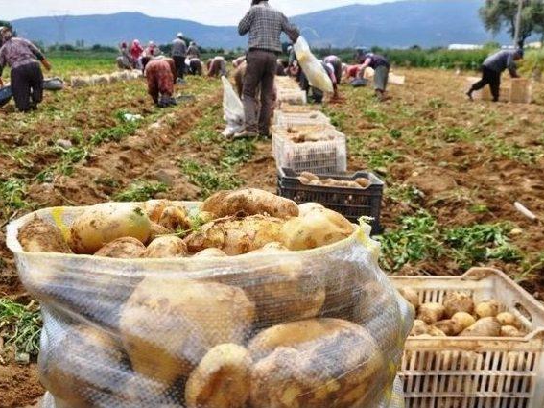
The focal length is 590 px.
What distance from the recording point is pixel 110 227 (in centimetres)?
222

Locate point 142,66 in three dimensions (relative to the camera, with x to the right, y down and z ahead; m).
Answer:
(-6.07, -6.43, 27.79)

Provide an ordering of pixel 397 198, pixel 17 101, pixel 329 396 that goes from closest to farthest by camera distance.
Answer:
pixel 329 396 → pixel 397 198 → pixel 17 101

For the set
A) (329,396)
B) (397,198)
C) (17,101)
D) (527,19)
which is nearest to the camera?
(329,396)

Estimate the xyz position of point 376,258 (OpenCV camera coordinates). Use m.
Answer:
(0.37, 0.20, 2.11)

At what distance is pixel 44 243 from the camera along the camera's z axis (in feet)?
6.79

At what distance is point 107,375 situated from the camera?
5.61 feet

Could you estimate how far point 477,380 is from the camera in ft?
8.76

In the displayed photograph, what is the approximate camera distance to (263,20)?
352 inches

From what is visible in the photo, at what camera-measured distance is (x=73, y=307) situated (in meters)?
1.75

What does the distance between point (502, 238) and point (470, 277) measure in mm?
1614

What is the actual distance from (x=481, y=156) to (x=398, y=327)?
22.3 ft

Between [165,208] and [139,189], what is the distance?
3.49 metres

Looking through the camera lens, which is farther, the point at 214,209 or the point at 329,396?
the point at 214,209

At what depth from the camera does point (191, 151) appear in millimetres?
8930

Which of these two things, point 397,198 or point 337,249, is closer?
point 337,249

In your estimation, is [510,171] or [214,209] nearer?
[214,209]

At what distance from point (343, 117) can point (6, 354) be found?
10672 mm

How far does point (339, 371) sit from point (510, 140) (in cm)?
895

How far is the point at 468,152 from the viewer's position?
865cm

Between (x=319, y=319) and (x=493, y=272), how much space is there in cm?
197

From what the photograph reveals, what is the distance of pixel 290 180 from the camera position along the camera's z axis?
186 inches

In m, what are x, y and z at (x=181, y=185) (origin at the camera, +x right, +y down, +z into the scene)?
(-0.96, -0.19, 6.31)
